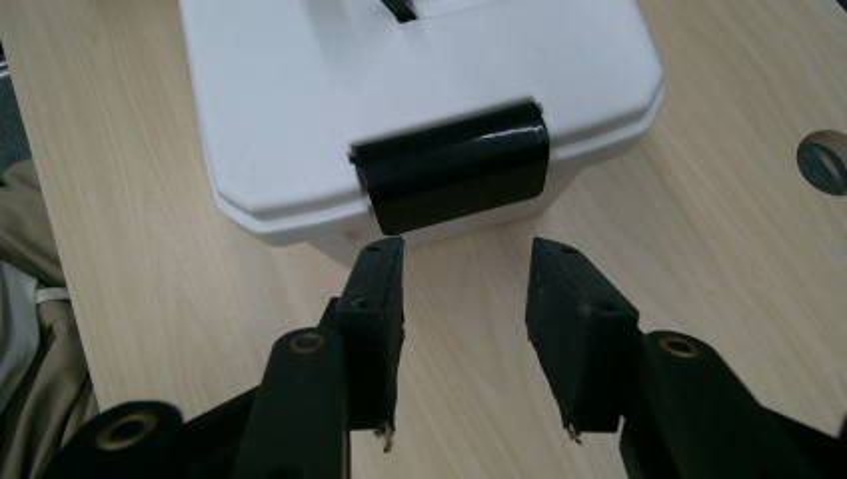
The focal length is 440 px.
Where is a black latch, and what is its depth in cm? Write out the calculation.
Position in the image: (450, 180)
Endpoints: (365, 193), (548, 144)
Span in pixels = √((548 - 365)² + (193 - 144)²) = 189 px
True span ≈ 6.6 cm
Distance from the camera = focal length × true span / span in pixels = 440 × 6.6 / 189 = 15.4 cm
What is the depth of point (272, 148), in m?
0.154
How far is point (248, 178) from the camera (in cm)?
15.2
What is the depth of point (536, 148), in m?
0.152
